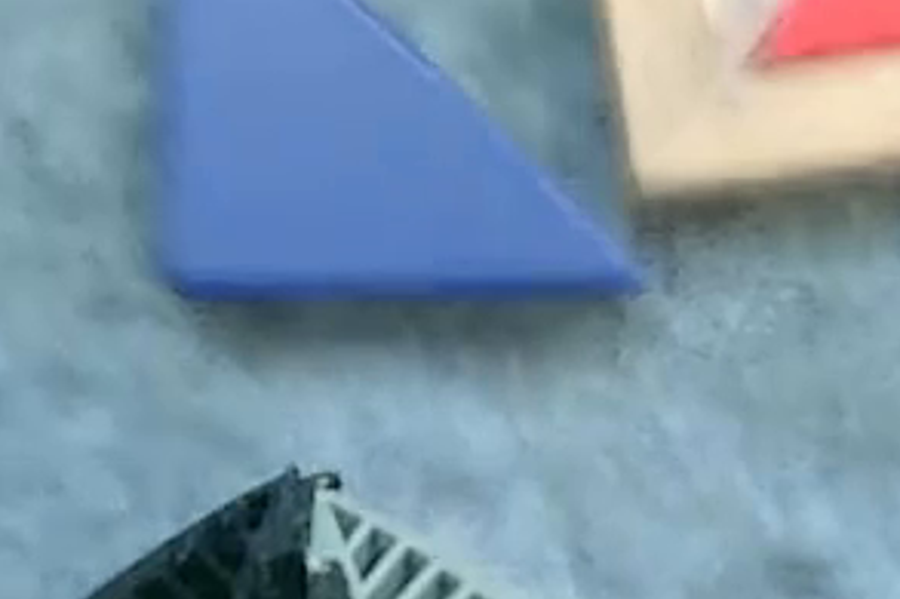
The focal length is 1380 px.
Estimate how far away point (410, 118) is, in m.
0.137
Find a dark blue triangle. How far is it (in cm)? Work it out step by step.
Pixel: (333, 167)
Edges: (197, 293), (416, 52)
Size in pixels = √((416 − 197)² + (293 − 52)²) = 326 px
True size ≈ 3.2 cm
Distance = focal length × true size ÷ size in pixels = 1380 × 3.2 ÷ 326 = 13.5 cm
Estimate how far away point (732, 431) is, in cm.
14.1
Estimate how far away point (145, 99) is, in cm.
14.7
